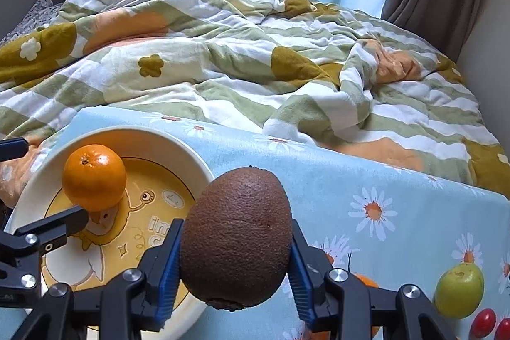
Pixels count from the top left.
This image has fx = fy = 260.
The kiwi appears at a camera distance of 9.1 cm.
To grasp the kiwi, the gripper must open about 4.4 cm.
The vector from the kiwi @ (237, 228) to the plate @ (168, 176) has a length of 14.8 cm.
